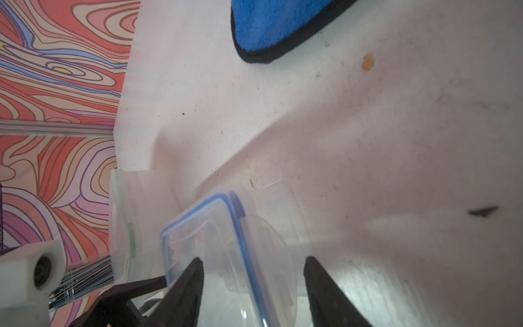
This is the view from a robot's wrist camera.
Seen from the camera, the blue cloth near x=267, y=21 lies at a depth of 0.129 m.
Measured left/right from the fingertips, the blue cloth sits 0.009 m to the right.
